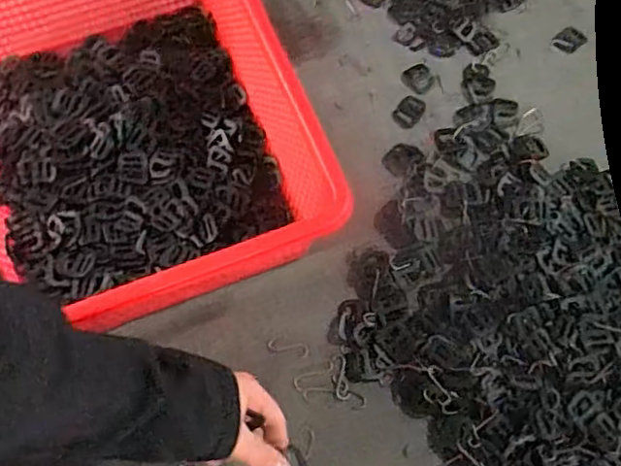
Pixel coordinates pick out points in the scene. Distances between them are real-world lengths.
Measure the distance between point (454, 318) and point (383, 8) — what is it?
1.149ft

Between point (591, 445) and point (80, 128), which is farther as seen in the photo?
point (80, 128)

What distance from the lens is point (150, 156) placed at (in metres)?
0.569

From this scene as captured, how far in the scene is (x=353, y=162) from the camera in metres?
0.588

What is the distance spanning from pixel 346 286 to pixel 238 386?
149 millimetres

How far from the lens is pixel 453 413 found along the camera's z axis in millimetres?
482

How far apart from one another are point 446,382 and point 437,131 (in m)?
0.246

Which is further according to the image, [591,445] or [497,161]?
[497,161]

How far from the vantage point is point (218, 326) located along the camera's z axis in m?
0.525

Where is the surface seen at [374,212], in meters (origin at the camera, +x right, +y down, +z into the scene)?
(0.058, -0.019, 0.564)

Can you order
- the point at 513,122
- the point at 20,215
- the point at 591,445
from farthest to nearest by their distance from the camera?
the point at 513,122, the point at 20,215, the point at 591,445

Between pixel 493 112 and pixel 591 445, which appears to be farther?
pixel 493 112

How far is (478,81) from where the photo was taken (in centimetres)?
62.4

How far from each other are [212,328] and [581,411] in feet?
0.997

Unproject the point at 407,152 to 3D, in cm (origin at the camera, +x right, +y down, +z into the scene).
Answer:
(9.3, -7.7, 59.2)

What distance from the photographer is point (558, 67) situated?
2.077 feet

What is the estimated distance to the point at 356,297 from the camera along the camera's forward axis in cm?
53.3

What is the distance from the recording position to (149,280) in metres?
0.414

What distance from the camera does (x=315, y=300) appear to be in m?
0.534

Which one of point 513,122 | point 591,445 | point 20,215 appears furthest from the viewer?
point 513,122

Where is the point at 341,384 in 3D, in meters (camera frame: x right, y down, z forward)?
(0.025, 0.125, 0.504)

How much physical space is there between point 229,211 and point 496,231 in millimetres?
236

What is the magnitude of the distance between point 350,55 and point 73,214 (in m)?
0.321
